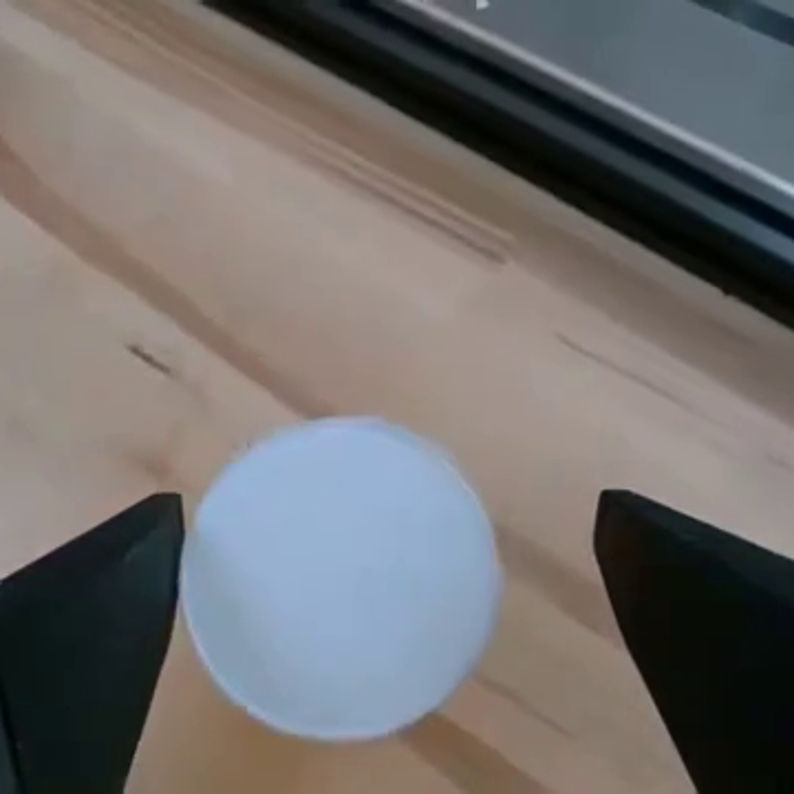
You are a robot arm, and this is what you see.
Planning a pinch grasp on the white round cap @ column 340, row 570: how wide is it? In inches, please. 1.8
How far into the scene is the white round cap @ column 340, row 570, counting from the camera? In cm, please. 10.1
